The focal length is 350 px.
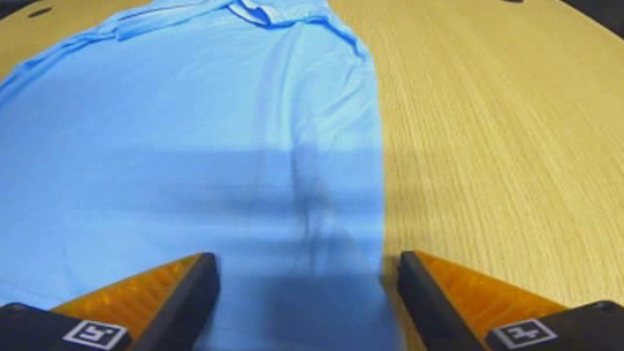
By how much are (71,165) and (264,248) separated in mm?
158

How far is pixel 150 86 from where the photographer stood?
273 mm

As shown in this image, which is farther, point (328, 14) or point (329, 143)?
point (328, 14)

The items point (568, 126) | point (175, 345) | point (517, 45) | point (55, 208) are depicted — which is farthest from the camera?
point (517, 45)

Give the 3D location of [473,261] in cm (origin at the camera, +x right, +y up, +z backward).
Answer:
(8.2, -5.2, -15.9)

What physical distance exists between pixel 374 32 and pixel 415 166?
0.712ft

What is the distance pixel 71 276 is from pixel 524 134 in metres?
0.315

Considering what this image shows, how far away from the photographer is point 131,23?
36.1 cm

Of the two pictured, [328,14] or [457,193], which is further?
[328,14]

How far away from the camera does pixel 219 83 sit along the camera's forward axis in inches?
10.83

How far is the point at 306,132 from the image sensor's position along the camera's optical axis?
0.228 m

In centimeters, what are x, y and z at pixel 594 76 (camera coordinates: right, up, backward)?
(33.9, 11.7, -28.5)

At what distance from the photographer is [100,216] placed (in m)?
0.177

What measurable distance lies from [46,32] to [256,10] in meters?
0.401

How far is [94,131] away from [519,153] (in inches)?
12.37

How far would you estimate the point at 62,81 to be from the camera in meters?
0.285

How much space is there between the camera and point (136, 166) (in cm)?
20.7

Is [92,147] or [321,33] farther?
[321,33]

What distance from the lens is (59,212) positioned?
0.176 m

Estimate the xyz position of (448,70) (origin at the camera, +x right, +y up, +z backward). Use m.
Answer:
(0.125, 0.104, -0.286)

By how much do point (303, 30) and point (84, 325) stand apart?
355 millimetres

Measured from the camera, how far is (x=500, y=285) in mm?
110

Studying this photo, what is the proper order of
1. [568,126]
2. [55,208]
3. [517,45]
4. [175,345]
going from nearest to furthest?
[175,345] < [55,208] < [568,126] < [517,45]
